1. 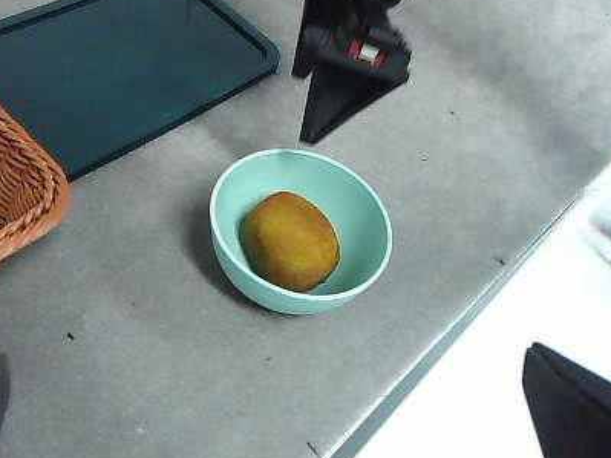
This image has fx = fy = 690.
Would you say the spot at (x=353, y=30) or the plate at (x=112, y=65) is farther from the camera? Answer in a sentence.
I think the plate at (x=112, y=65).
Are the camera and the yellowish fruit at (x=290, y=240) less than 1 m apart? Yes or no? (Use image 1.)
Yes
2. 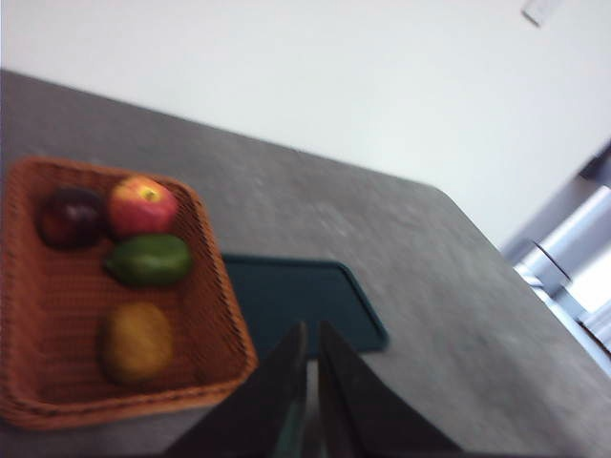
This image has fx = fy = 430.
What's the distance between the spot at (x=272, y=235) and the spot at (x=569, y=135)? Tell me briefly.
~1.12 m
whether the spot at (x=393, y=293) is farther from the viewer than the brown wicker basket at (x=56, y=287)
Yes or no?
Yes
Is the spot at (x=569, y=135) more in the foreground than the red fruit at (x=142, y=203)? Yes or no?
No
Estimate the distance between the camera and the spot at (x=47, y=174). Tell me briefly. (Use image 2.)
Looks like 0.45 m.
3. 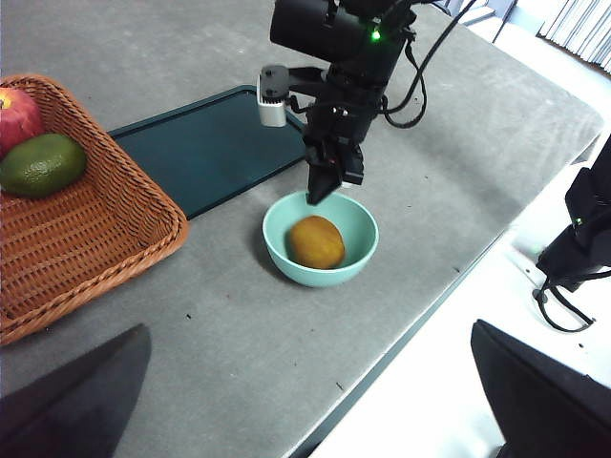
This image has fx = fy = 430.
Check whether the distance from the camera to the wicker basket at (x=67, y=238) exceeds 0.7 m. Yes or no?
No
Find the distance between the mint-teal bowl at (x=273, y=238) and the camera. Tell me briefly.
Looks like 0.46 m.
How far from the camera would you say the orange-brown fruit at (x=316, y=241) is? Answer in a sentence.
The orange-brown fruit at (x=316, y=241) sits about 0.46 m away.
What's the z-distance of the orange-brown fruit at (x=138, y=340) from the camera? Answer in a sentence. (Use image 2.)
The depth is 0.36 m.
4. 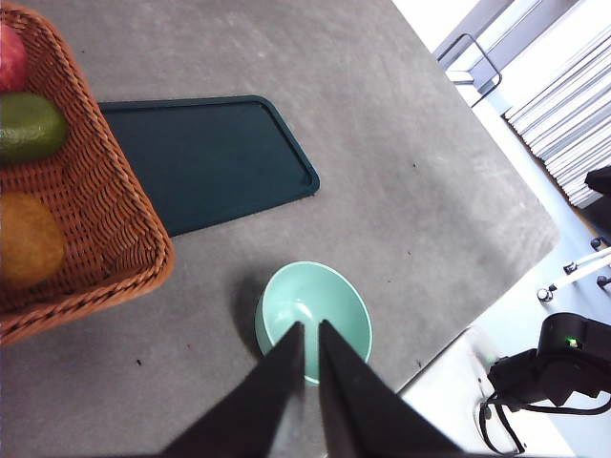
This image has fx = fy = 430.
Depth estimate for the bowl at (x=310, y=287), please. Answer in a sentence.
It's roughly 0.45 m from the lens.
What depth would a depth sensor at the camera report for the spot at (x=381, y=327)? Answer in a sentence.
The camera is 0.52 m from the spot at (x=381, y=327).
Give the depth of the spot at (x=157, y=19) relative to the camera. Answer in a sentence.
Its depth is about 0.58 m.
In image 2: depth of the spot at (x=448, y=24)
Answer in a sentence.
That's 0.89 m.
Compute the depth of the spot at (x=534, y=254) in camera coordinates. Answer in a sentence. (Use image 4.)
Its depth is about 0.82 m.
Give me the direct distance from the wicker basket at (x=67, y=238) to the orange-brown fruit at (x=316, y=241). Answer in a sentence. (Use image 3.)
It comes to 0.25 m.
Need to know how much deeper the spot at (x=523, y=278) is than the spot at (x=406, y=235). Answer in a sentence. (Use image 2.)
My estimate is 0.16 m.
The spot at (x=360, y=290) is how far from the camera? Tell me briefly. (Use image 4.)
0.53 m or so.
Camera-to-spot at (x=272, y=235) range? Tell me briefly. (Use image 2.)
Approximately 0.67 m.
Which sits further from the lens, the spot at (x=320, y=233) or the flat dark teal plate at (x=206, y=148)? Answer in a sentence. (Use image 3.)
The flat dark teal plate at (x=206, y=148), it's more distant.
